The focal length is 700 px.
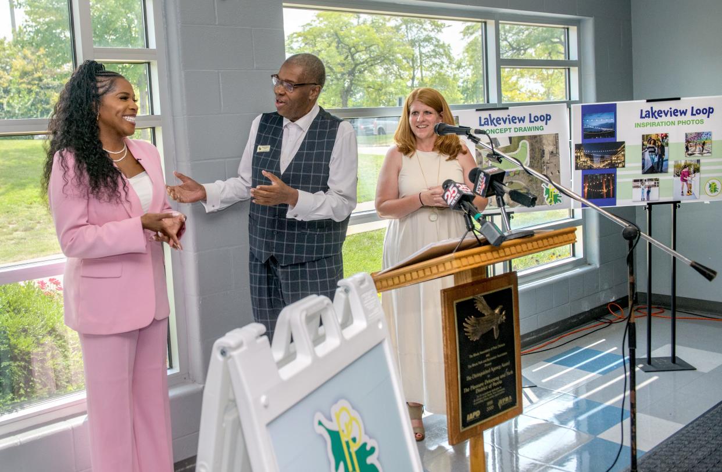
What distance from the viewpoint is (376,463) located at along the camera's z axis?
1.25 metres

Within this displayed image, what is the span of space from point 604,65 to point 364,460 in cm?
474

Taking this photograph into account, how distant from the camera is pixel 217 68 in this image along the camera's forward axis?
9.62ft

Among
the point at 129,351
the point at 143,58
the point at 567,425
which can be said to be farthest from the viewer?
the point at 567,425

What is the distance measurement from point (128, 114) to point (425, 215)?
137cm

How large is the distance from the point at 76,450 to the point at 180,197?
1.02 metres

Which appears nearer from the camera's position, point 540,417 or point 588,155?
point 540,417

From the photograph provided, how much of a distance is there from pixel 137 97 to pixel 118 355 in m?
1.12

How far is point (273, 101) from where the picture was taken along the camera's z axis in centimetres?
312

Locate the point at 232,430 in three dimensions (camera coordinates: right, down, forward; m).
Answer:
(-0.19, 0.29, 1.06)

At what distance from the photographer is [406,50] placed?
13.2ft

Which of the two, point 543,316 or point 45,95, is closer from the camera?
point 45,95

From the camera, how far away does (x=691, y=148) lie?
413 cm

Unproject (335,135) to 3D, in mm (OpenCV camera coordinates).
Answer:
(-99, -392, 2742)

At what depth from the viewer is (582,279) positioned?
16.9 ft

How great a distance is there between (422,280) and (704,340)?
3.52 metres

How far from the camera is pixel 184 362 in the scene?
304 cm

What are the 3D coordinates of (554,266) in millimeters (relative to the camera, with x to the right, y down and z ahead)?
(1387, 221, 5047)

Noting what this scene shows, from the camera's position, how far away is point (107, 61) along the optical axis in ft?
8.98

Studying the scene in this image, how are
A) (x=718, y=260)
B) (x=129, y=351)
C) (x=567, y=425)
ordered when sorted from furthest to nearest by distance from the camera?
(x=718, y=260)
(x=567, y=425)
(x=129, y=351)

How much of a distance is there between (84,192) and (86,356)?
1.71 feet

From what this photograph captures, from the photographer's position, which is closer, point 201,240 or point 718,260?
point 201,240

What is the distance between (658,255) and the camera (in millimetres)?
5539
